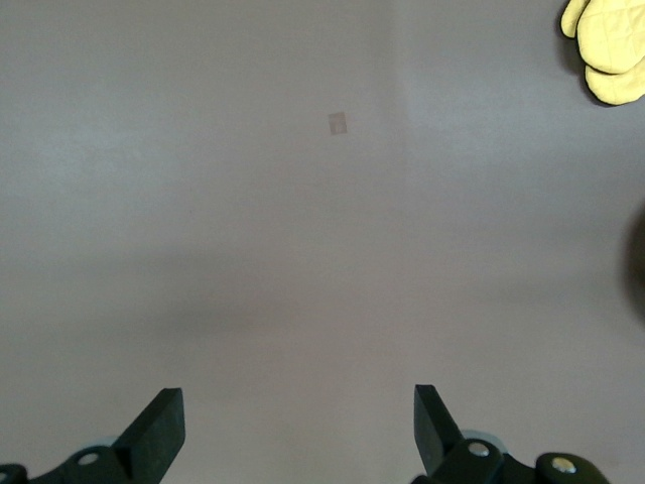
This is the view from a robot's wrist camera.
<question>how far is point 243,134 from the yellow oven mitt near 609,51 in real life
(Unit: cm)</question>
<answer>50.5 centimetres</answer>
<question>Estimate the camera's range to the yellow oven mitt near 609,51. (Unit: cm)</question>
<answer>51.4 centimetres</answer>
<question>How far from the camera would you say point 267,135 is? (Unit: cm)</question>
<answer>55.9 centimetres</answer>
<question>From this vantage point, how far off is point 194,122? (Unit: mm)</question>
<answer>557 millimetres</answer>
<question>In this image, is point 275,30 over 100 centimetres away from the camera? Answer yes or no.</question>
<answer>no</answer>
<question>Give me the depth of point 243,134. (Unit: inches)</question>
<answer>22.0 inches</answer>
